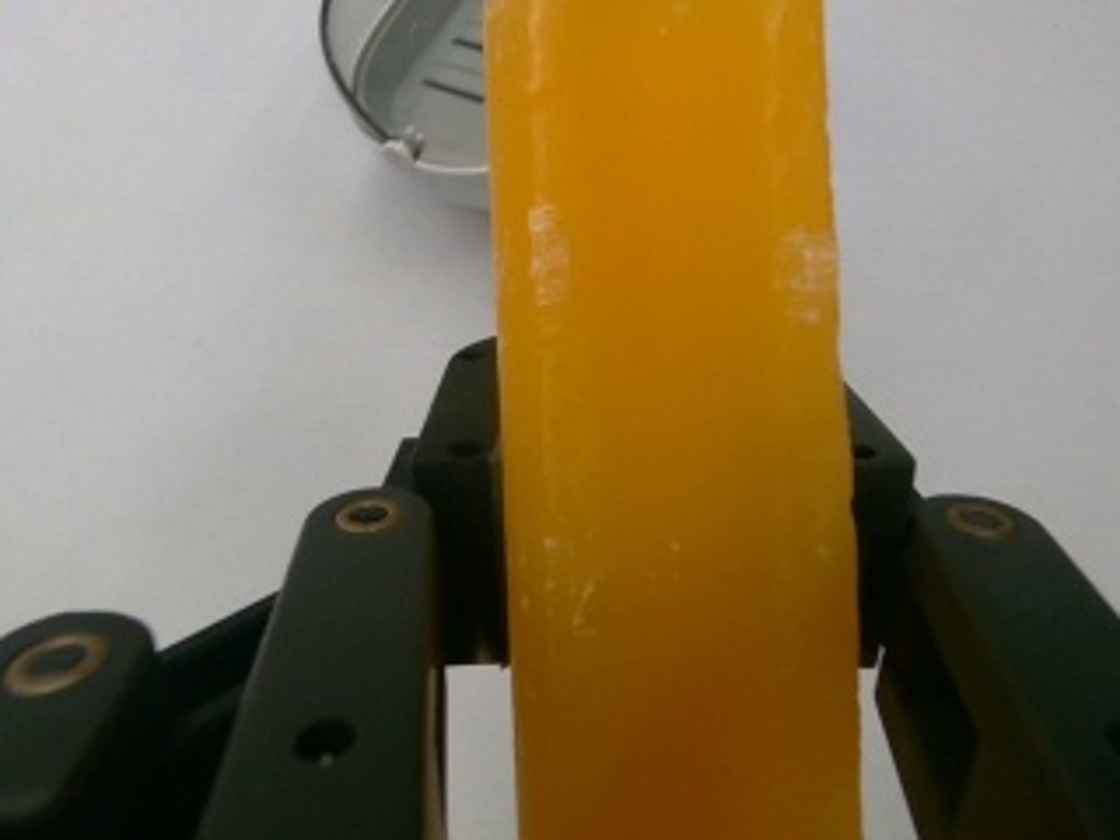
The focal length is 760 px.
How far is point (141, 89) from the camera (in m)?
0.272
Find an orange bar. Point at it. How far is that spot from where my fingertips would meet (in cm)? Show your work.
Where the fingertips would meet: pixel (614, 387), depth ≈ 10.8 cm
Orange bar: pixel (677, 435), depth ≈ 7.4 cm
Ahead = object depth − fingertip depth = 7.4 − 10.8 = -3.4 cm
Right of the fingertips ≈ 0.5 cm
Down from the fingertips ≈ 0.6 cm
Straight-line distance = √(ahead² + right² + down²) = √((-3.4)² + 0.5² + 0.6²) = 3.5 cm
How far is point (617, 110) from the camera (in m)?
0.075
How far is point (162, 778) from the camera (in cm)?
6.1
